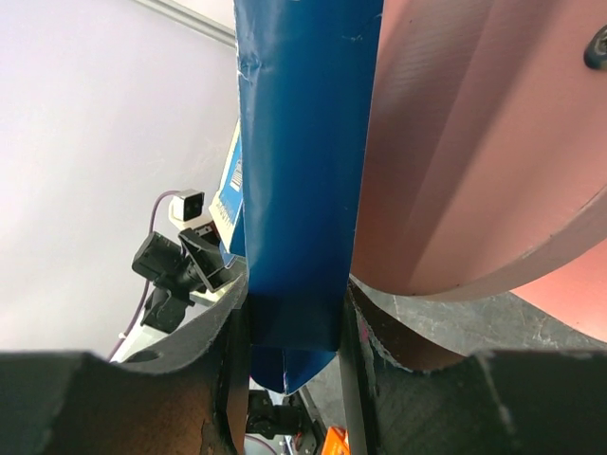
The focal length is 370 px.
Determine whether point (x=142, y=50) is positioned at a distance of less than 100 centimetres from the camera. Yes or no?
Yes.

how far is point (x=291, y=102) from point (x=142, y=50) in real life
89.4 centimetres.

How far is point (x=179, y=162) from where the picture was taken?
91.7 centimetres.

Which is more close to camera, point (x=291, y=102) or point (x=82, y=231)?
Point (x=291, y=102).

